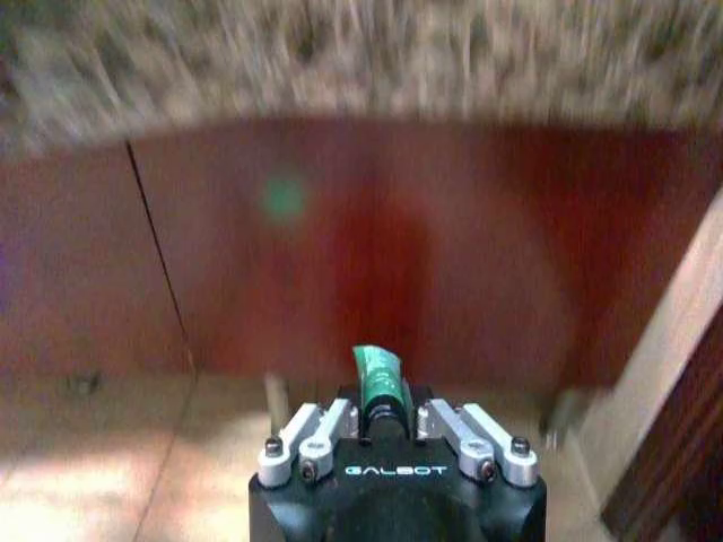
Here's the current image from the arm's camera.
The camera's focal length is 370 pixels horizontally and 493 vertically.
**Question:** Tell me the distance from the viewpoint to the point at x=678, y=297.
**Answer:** 20.4 inches from the camera.

